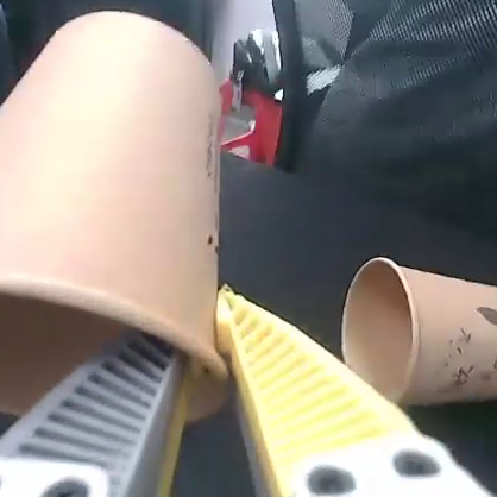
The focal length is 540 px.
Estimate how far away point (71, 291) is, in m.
0.089
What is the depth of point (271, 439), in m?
0.086
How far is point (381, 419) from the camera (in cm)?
8.5
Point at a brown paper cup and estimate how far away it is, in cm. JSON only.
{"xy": [434, 339], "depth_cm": 23.0}
